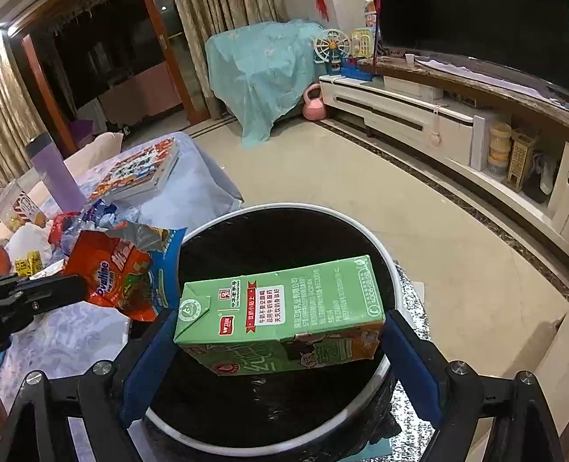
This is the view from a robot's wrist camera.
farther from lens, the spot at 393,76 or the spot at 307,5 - The spot at 307,5.
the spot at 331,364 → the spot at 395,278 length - 2.7 inches.
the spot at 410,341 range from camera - 3.2 inches.
